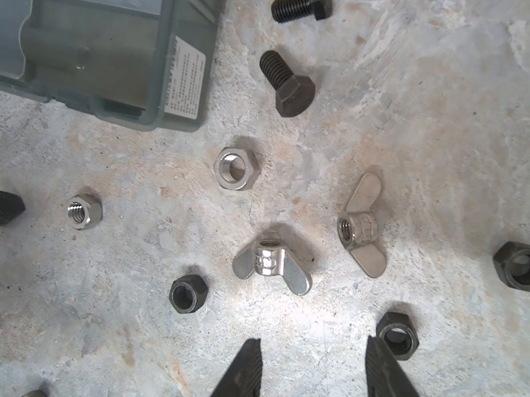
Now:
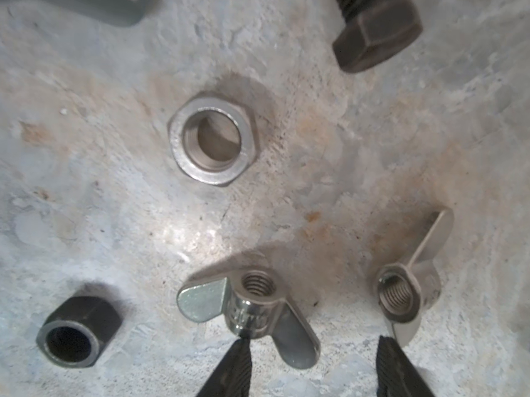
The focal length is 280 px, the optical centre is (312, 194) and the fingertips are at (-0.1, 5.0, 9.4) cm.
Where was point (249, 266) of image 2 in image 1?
[267, 238]
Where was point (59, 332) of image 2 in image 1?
[178, 291]
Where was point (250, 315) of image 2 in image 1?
[265, 259]
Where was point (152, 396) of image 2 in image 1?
[229, 344]
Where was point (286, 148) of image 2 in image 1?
[273, 166]
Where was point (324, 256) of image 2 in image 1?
[309, 224]
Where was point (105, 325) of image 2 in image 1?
[198, 285]
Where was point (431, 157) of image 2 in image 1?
[355, 146]
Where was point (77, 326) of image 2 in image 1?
[186, 285]
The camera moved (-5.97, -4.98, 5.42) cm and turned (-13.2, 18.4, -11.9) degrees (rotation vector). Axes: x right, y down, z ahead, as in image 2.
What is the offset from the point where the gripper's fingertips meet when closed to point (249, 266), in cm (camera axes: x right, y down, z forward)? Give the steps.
Same point in image 1: (267, 238)
Lens distortion: small
Corrected for the turn = (267, 238) rotated by (13.2, -18.4, 11.9) degrees = (165, 153)
Shift in y = 153 − 266 = -113 px
Pixels from centre = 153 − 194 = -41 px
Depth = (focal length × move down − pixels from centre × move ahead) / shift = (280 × (-4.98) − (-41) × 5.42) / (-113) = (-1394.4 − (-222.22)) / (-113) = -1172.18 / (-113) = 10.4 cm
Right of the camera ≈ -2.3 cm
Down from the camera ≈ 2.5 cm
From the fingertips = (right, down, depth) − fingertips = (-2.3, 2.5, 10.4) − (-0.1, 5.0, 9.4) = (-2.2, -2.5, 1.0) cm
Between the fingers? no
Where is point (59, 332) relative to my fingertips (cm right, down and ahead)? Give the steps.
Same point in image 1: (178, 291)
Lens distortion: small
Corrected for the turn = (178, 291) rotated by (13.2, -18.4, 11.9) degrees = (37, 193)
Shift in y = 193 − 332 = -139 px
Pixels from centre = 193 − 194 = -1 px
Depth = (focal length × move down − pixels from centre × move ahead) / shift = (280 × (-4.98) − (-1) × 5.42) / (-139) = (-1394.4 − (-5.42)) / (-139) = -1388.98 / (-139) = 10.0 cm
Right of the camera ≈ -9.1 cm
Down from the camera ≈ 4.5 cm
From the fingertips = (right, down, depth) − fingertips = (-9.1, 4.5, 10.0) − (-0.1, 5.0, 9.4) = (-9.0, -0.5, 0.6) cm
Between the fingers? no
